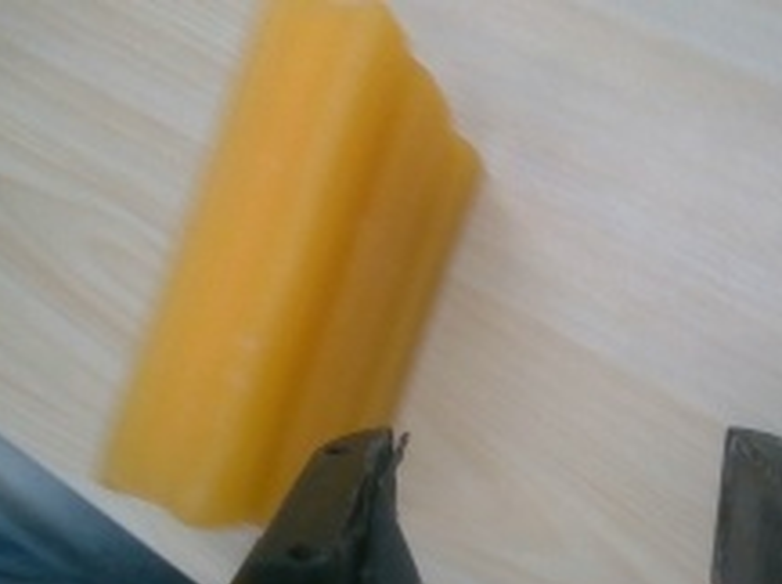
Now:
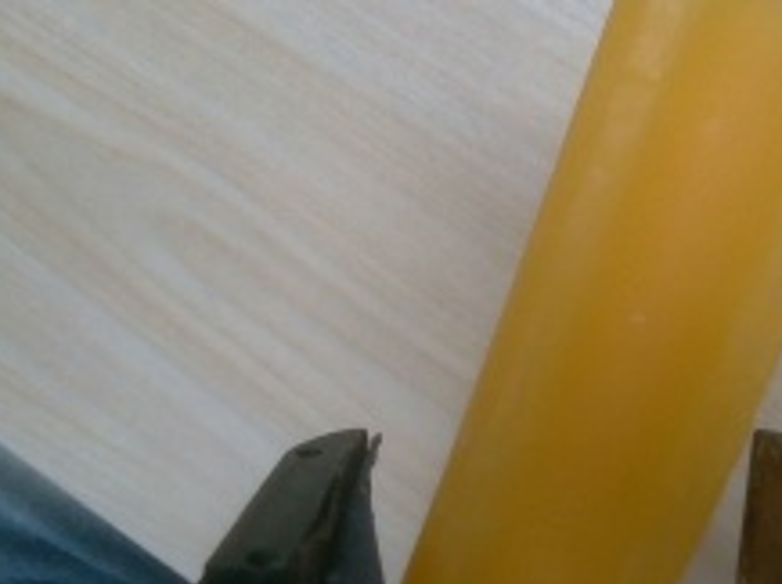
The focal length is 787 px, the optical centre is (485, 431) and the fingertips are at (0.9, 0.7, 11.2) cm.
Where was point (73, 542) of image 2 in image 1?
[24, 525]
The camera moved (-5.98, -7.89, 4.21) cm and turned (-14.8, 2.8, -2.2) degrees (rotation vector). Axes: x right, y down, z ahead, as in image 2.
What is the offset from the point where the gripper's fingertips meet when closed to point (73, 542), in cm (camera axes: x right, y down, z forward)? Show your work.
In image 1: (24, 525)
Lens distortion: small
Corrected for the turn = (24, 525) rotated by (14.8, -2.8, 2.2) degrees = (-32, 301)
Parallax in y = 301 - 542 = -241 px
Pixels from centre = 301 - 431 = -130 px
Depth = (focal length · move down - pixels from centre · move ahead) / parallax = (787 · (-7.89) - (-130) · 4.21) / (-241) = (-6209.43 - (-547.3)) / (-241) = -5662.13 / (-241) = 23.5 cm
Right of the camera = (x - centre x) · depth / focal length = (73 - 485) · 23.5 / 787 = -12.3 cm
Down from the camera = (y - centre y) · depth / focal length = (542 - 431) · 23.5 / 787 = 3.3 cm
From the fingertips = (right, down, depth) - fingertips = (-12.3, 3.3, 23.5) - (0.9, 0.7, 11.2) = (-13.2, 2.6, 12.3) cm
Would the fingertips close on that exact spot? no
